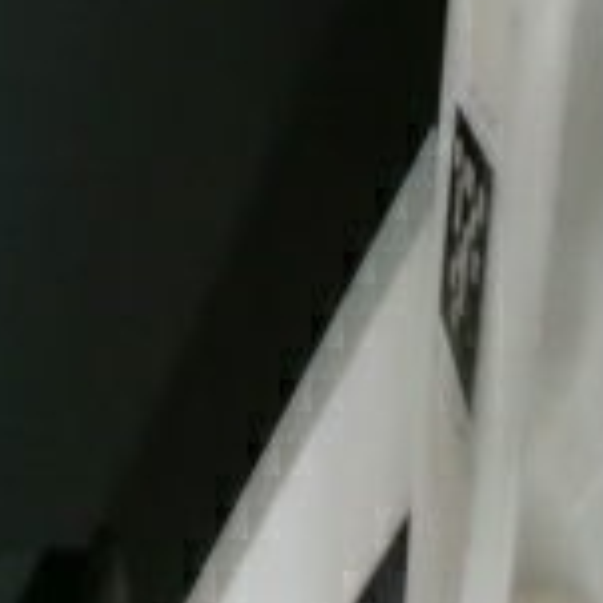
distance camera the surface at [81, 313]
161 millimetres
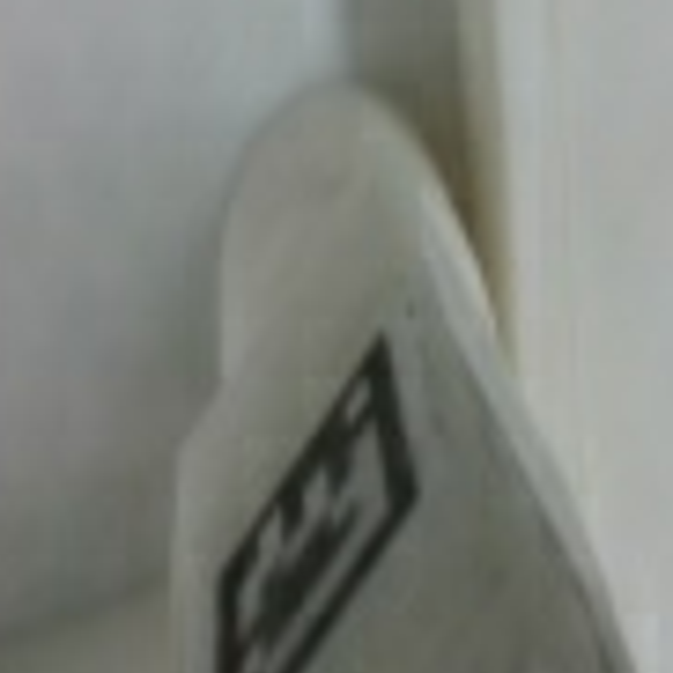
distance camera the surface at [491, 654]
69 millimetres
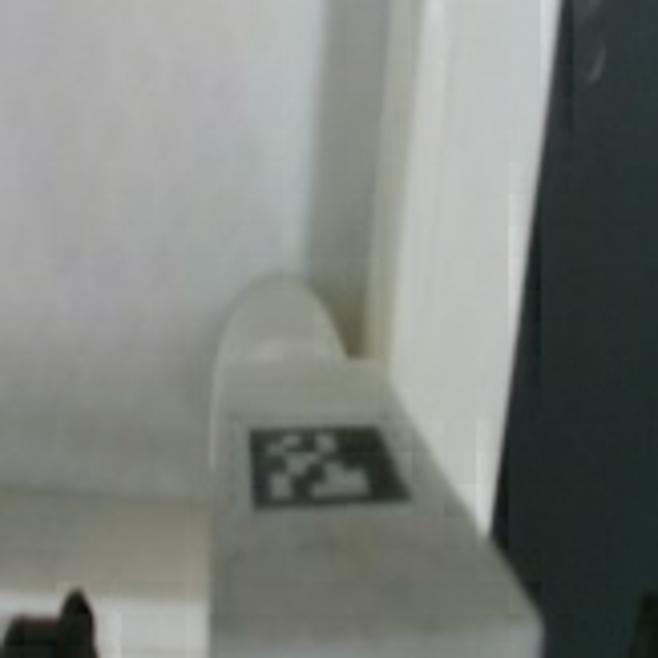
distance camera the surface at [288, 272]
150 millimetres
